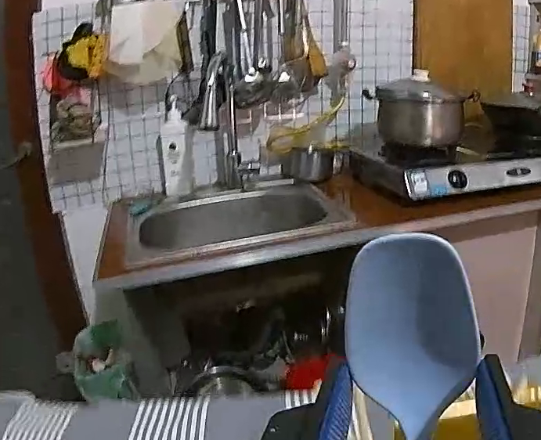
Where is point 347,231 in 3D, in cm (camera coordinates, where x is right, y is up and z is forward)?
(16.5, -2.4, 103.2)

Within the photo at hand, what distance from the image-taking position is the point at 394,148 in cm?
128.9

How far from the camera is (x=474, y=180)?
1.144 m

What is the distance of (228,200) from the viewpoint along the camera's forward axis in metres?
1.302

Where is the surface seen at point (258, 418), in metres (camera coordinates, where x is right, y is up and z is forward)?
(-0.021, -0.211, 0.495)

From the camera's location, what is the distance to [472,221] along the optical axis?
109.2 centimetres

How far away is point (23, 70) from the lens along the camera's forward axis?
1271 mm

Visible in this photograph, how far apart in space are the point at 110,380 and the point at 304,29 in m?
1.121

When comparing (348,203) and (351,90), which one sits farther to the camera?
(351,90)

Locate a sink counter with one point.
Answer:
[232,218]

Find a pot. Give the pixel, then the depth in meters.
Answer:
(420, 116), 1.196 meters

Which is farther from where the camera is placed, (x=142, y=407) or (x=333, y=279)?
(x=333, y=279)

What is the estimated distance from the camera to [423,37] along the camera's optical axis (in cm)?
150.9

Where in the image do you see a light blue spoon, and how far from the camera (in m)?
(412,327), 0.115 m

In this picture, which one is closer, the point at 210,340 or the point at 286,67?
the point at 286,67

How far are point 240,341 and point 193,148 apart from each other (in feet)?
1.926

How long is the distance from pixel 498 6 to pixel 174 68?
3.869ft

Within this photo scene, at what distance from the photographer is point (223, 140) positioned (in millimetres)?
1434

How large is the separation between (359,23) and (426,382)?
1.540 meters

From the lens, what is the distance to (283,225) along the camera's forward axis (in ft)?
4.018
